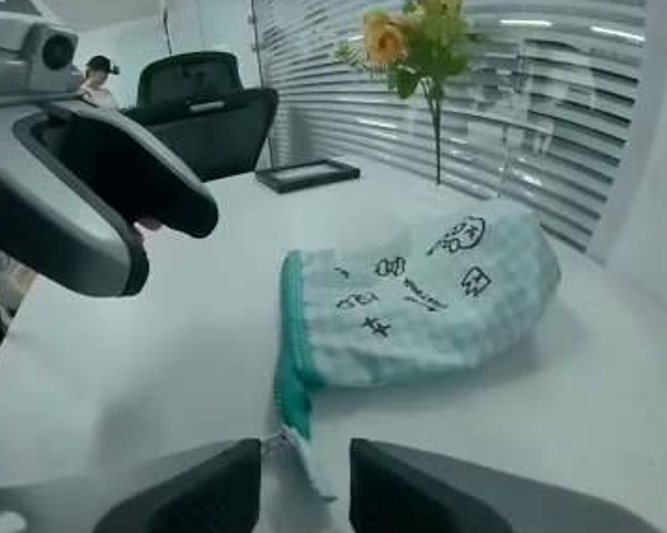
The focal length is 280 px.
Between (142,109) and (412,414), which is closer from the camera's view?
(412,414)

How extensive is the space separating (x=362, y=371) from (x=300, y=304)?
6.5cm

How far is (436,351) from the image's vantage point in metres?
0.15

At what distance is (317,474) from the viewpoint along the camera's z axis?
10.5 cm

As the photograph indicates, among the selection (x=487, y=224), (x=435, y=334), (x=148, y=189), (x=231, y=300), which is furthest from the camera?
(x=231, y=300)

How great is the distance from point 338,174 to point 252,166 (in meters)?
0.68

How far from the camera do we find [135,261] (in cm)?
7.4

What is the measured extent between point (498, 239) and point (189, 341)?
22.0 centimetres

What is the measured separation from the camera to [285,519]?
0.303 ft

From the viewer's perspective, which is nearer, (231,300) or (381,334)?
(381,334)

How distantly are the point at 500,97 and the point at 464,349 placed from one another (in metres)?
0.38

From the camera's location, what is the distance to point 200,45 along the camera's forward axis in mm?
1646

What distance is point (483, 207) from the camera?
190mm

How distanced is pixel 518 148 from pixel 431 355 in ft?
1.18

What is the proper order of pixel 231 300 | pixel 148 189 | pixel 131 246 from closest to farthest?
pixel 131 246 < pixel 148 189 < pixel 231 300

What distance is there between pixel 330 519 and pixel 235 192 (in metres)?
0.46

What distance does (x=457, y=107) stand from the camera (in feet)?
1.36

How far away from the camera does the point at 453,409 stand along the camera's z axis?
0.459 ft

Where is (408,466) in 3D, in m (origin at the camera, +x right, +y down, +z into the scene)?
(0.025, 0.061, 0.074)

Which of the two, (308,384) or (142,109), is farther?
(142,109)

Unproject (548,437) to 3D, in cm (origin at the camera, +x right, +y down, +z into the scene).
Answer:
(12.2, 9.0, 12.1)

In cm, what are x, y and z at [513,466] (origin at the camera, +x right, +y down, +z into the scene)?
(9.3, 9.7, 11.0)

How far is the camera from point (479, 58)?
34.8 cm
